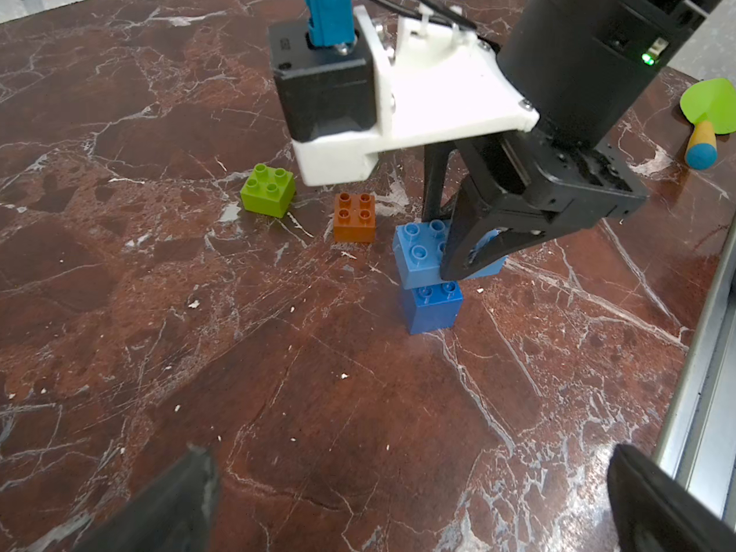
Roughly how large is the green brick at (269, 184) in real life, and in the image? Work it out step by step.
True size ≈ 3.7 cm
Endpoints: (262, 213), (274, 168)
Size in the image = sqrt((274 - 262)^2 + (213 - 168)^2) = 47 px
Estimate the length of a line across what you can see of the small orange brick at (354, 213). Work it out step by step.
True size ≈ 3.6 cm
Endpoints: (354, 241), (355, 194)
Size in the image = sqrt((355 - 354)^2 + (241 - 194)^2) = 47 px
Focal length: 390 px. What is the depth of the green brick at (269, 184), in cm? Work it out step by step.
Depth = focal length * true size / size in the image = 390 * 3.7 / 47 = 30.7 cm
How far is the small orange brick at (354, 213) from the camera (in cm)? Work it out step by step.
Depth = focal length * true size / size in the image = 390 * 3.6 / 47 = 29.9 cm
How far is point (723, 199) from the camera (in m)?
0.40
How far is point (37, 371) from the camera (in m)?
0.23
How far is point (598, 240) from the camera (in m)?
0.35
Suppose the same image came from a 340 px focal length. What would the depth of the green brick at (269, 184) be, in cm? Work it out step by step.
Depth = focal length * true size / size in the image = 340 * 3.7 / 47 = 26.8 cm
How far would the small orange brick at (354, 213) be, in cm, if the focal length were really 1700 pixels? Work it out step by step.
Depth = focal length * true size / size in the image = 1700 * 3.6 / 47 = 130.2 cm
